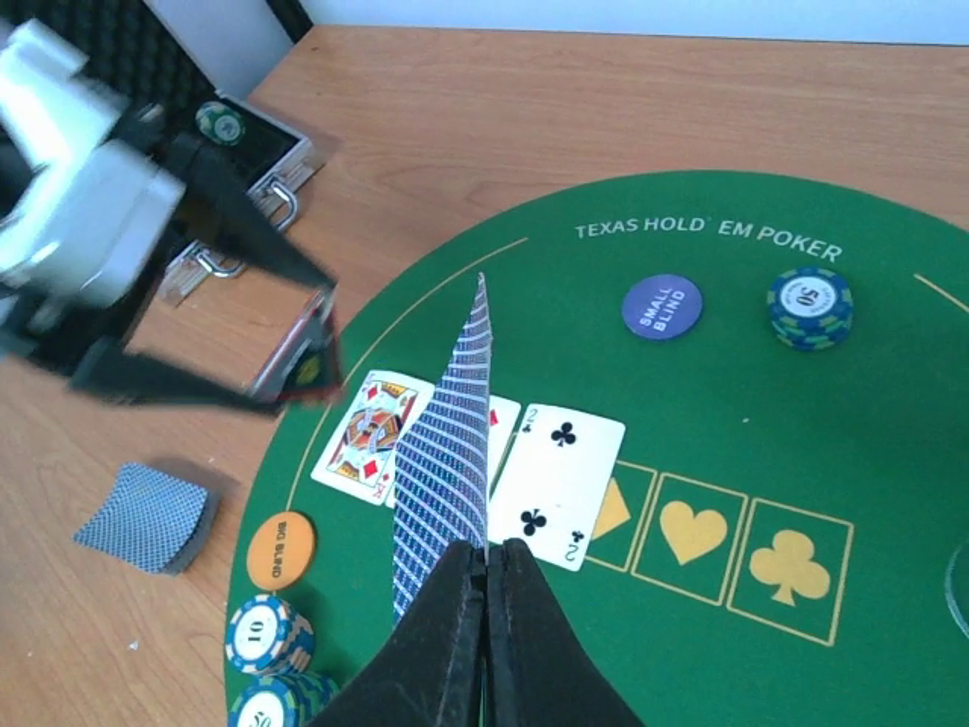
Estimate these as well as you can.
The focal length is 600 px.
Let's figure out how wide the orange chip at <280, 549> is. 5 centimetres
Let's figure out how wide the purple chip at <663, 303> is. 5 centimetres
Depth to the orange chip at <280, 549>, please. 37 centimetres
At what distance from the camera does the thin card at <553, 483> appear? 33 centimetres
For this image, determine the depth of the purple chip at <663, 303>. 36 centimetres
